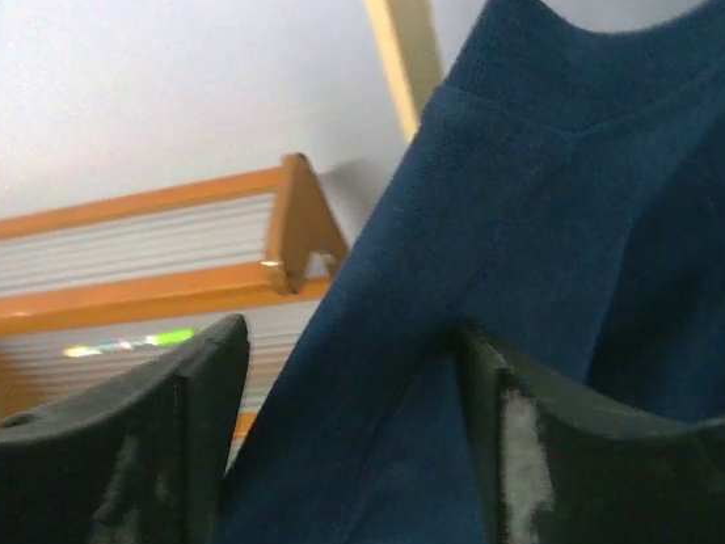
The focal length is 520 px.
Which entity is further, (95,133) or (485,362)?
(95,133)

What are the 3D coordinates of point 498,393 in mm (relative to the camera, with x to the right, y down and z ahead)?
(27, 24, 101)

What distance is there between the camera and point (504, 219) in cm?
13.6

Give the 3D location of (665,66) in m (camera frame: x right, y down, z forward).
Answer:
(0.083, -0.056, 0.137)

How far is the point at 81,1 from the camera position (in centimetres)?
30.2

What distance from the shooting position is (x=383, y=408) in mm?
135

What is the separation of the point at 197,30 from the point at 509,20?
257 mm

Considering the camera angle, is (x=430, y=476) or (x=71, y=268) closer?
(x=430, y=476)

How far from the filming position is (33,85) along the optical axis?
34.5cm

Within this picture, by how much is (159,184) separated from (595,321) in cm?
35.2

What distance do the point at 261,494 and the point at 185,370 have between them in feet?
0.128

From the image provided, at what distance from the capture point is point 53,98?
0.352 meters

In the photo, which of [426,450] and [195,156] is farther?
[195,156]

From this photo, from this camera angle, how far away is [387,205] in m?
0.121

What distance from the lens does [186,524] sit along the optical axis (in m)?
0.102

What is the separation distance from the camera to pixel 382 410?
0.443 ft

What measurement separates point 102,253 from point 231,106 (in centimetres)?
18.0
